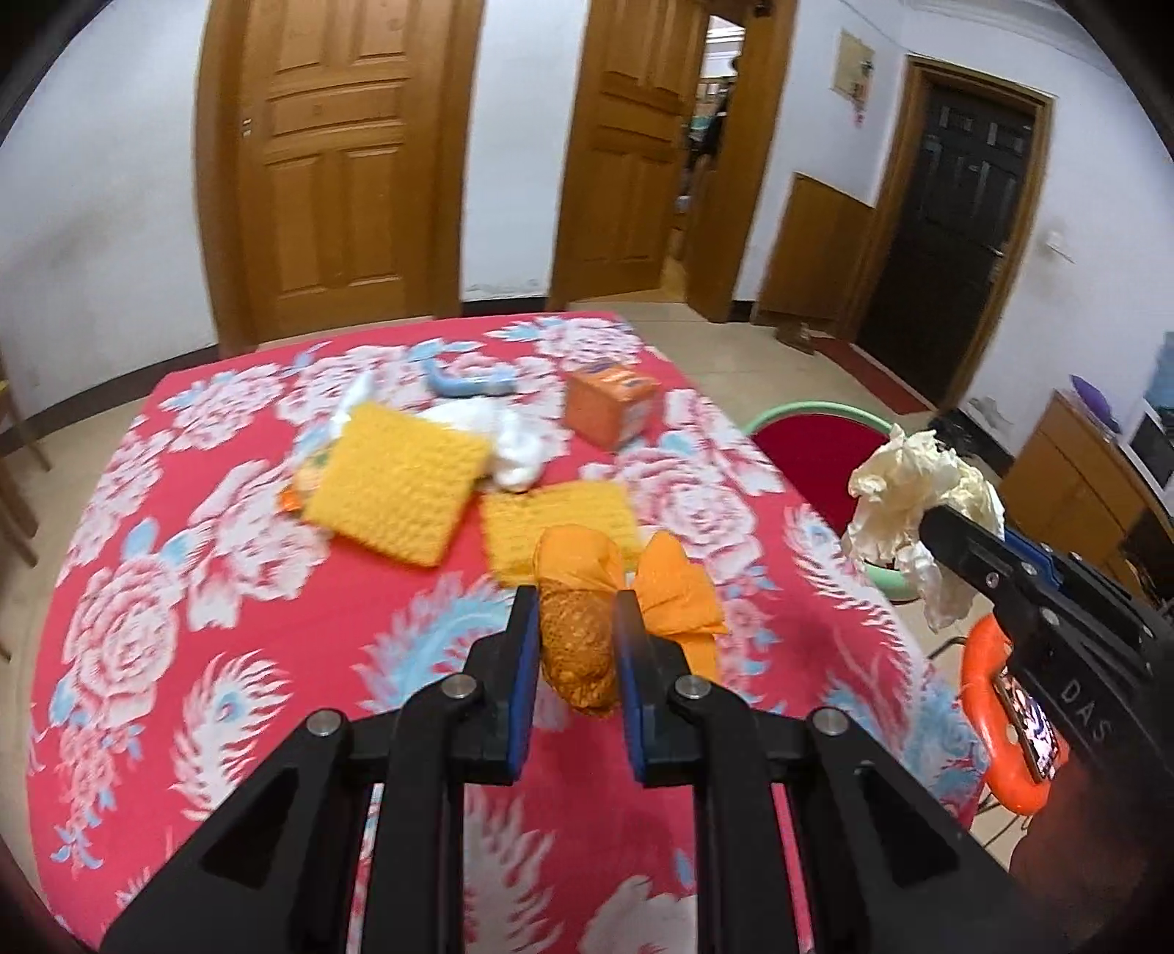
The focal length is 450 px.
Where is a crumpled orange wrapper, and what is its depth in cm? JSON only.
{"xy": [580, 630], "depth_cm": 11.3}
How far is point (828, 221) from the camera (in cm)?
180.0
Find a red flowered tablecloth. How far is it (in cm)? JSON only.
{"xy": [220, 588], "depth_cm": 18.1}
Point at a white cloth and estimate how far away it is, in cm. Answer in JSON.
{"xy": [513, 440], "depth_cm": 25.4}
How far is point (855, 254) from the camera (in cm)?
199.0
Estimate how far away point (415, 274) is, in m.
1.57
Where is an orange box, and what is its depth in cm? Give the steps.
Pixel: (610, 403)
Opposite edges: (586, 441), (624, 365)
Apparent size = √((624 − 586)² + (441 − 365)²) = 85 px
Actual size ≈ 5.8 cm
Depth = focal length × actual size ÷ apparent size = 450 × 5.8 ÷ 85 = 30.7 cm
